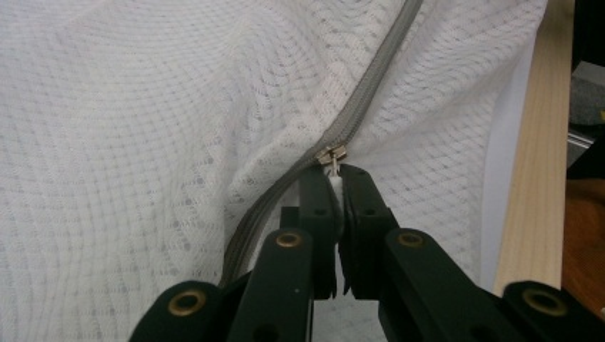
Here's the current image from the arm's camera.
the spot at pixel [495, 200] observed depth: 15.5 centimeters
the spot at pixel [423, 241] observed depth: 6.8 centimeters
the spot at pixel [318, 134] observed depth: 10.7 centimeters
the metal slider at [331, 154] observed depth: 11.0 centimeters
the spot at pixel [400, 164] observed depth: 15.4 centimeters
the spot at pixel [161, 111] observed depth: 16.7 centimeters
